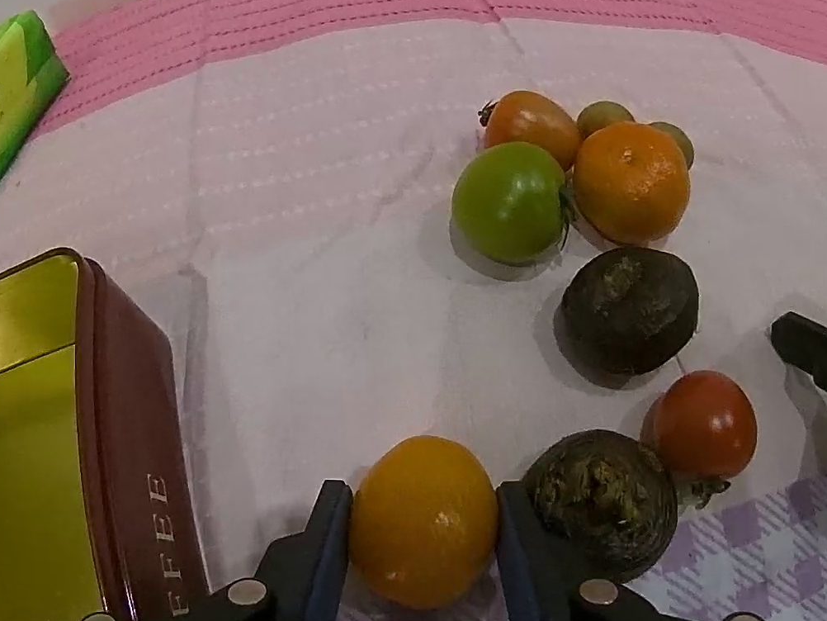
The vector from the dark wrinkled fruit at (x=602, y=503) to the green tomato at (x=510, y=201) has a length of 8.2 cm.
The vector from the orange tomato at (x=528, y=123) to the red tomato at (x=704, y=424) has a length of 10.5 cm.
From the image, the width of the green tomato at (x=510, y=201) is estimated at 3.4 cm.
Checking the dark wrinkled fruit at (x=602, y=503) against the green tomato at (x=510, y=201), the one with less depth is the dark wrinkled fruit.
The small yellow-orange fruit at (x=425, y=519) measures 3.1 cm across.
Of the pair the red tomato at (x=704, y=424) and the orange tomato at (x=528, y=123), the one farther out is the orange tomato.
